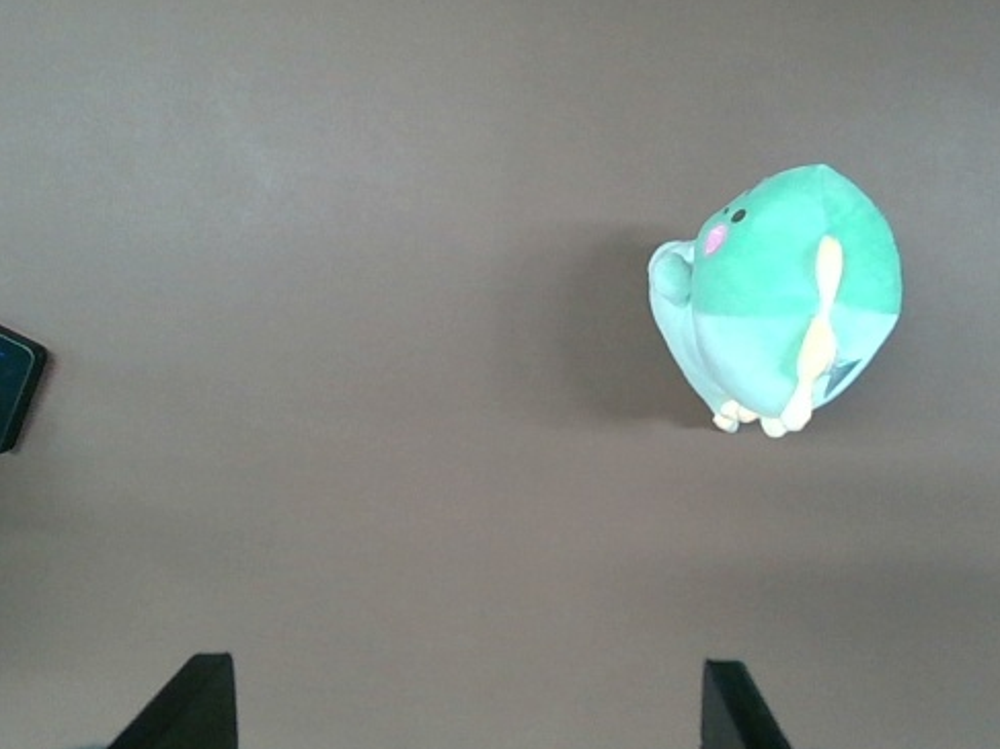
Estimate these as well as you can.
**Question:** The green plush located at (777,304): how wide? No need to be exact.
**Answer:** About 4 inches

